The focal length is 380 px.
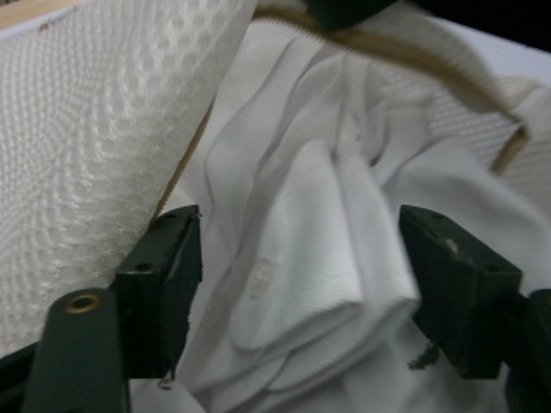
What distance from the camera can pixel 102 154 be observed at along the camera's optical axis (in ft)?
0.25

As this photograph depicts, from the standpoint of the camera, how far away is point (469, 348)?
6.7cm

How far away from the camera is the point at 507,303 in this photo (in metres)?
0.07

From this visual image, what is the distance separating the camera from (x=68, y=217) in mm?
75

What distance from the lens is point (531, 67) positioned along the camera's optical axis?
328 millimetres

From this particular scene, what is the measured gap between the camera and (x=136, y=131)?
77 mm

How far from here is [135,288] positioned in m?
0.07

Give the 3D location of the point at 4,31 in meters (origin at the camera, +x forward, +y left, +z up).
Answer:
(0.327, 0.243, 0.156)

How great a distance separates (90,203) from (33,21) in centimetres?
37.0

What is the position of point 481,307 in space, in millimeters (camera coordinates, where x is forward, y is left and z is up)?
(69, -38, -18)

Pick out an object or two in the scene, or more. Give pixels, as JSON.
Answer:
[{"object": "folded white cloth", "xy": [309, 250]}]

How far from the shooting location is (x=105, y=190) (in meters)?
0.07
